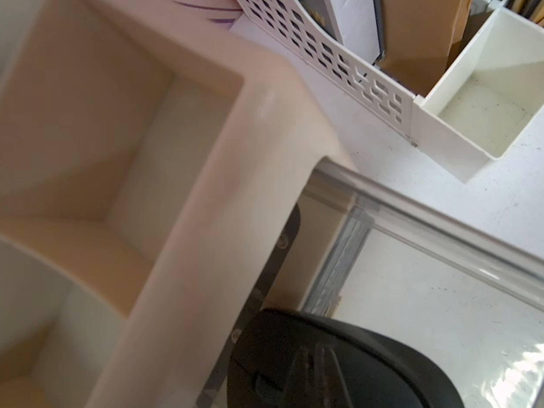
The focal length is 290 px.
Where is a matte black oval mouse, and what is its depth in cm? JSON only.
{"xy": [395, 400], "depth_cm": 10.0}
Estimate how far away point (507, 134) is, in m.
0.270
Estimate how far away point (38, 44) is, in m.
0.063
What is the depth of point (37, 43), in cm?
6.2
